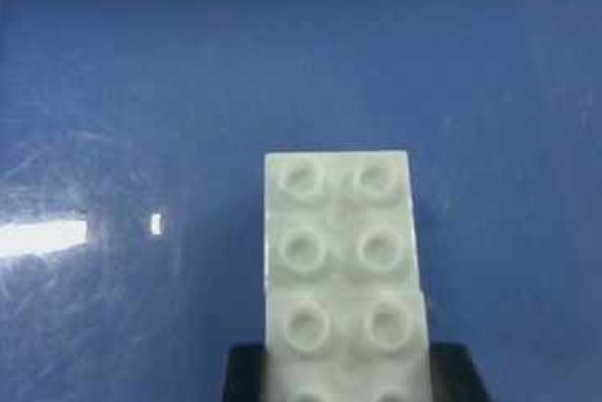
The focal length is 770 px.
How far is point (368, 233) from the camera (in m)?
0.16
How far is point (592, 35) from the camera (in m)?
0.21
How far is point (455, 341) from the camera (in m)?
0.17
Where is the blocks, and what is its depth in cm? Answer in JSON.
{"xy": [342, 248], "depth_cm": 16.2}
